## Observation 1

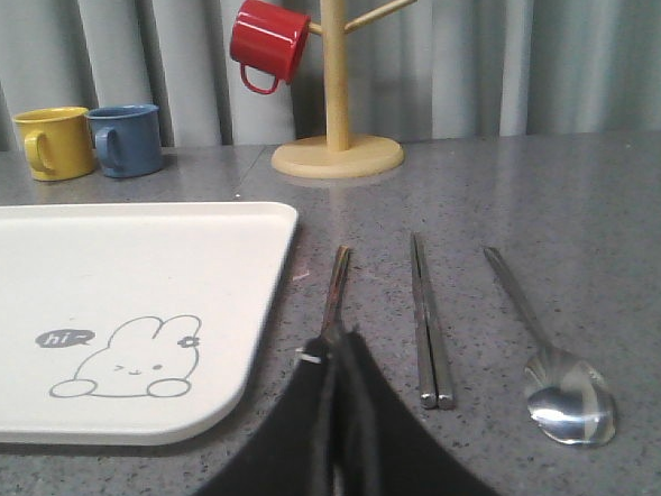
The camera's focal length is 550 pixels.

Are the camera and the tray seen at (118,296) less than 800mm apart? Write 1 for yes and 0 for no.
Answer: 1
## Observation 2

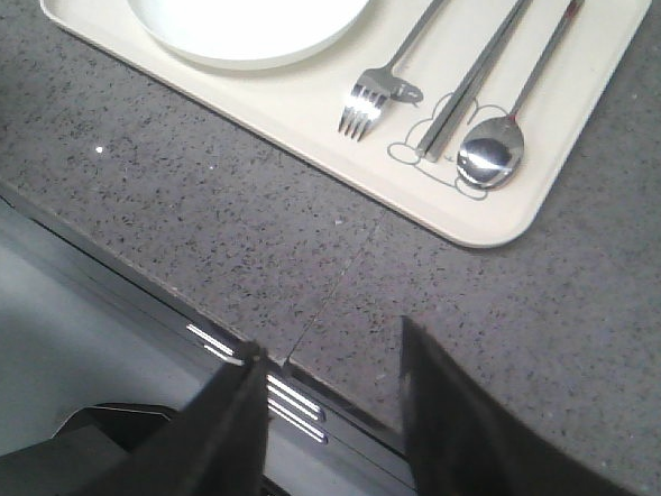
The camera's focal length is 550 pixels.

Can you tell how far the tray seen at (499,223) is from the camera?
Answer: 325mm.
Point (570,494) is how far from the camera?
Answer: 63mm.
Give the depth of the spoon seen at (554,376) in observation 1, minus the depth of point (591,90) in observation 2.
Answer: -101mm.
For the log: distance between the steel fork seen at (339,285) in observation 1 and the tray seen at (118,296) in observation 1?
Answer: 138mm.
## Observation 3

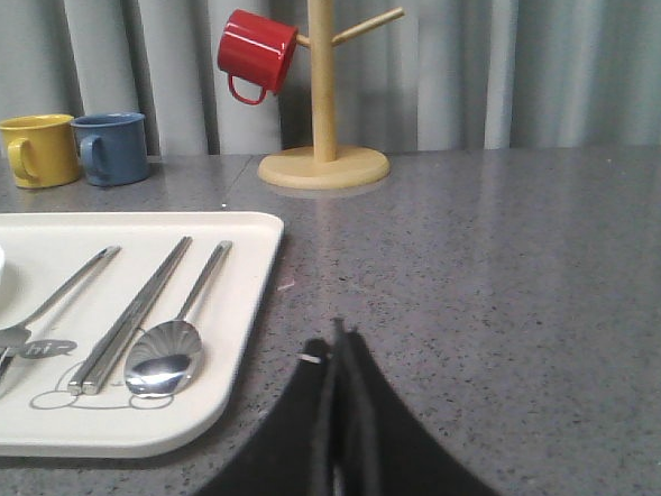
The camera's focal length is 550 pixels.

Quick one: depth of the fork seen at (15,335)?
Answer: 294mm.
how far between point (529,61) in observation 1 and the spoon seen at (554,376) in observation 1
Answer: 498mm.
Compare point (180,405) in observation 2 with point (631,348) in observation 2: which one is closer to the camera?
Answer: Point (631,348) in observation 2.
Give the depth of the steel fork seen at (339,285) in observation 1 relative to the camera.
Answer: 350mm.
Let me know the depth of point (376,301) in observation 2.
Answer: 309mm.
